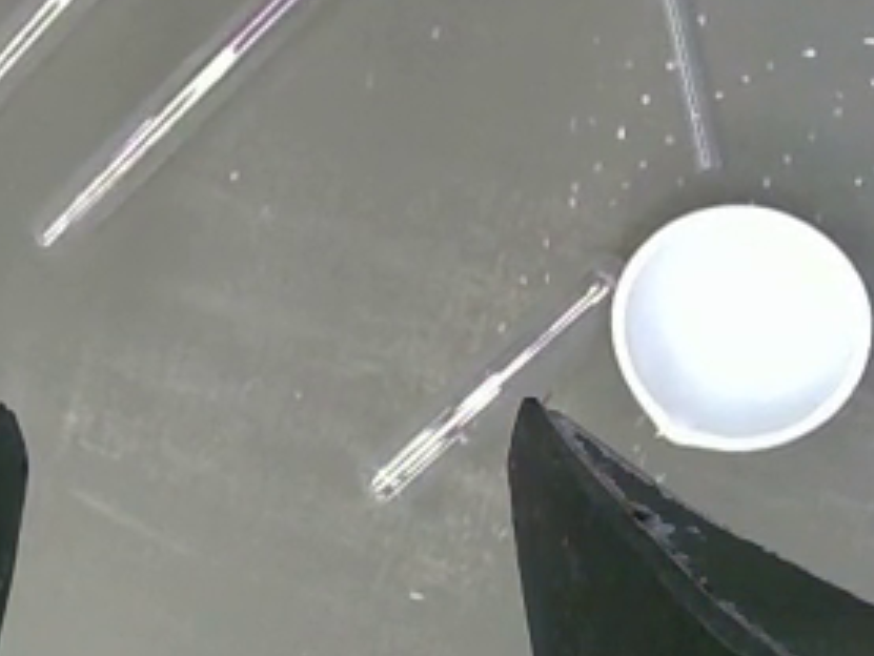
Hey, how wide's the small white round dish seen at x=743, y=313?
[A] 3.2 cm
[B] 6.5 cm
[B] 6.5 cm
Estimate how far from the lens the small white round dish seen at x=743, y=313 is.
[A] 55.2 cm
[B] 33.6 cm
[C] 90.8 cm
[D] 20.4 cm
[B] 33.6 cm
